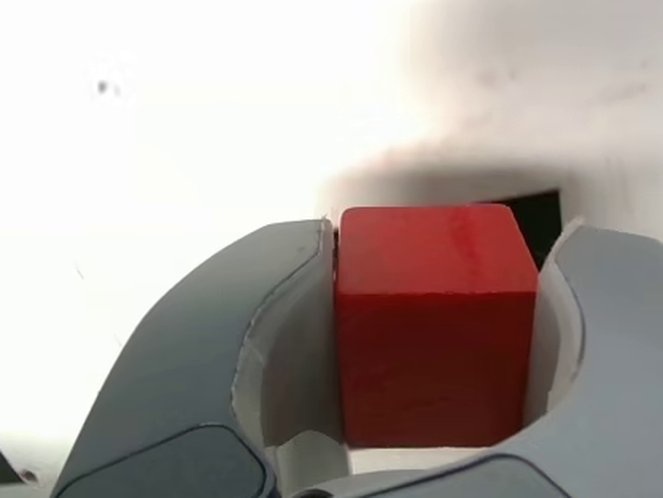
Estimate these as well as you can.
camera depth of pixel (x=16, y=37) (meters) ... 0.20
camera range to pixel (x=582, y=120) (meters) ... 0.19
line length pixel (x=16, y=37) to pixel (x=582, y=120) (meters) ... 0.18
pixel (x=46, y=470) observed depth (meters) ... 0.30
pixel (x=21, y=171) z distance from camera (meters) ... 0.22
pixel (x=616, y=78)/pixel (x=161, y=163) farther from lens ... pixel (x=161, y=163)
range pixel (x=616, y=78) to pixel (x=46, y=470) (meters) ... 0.30
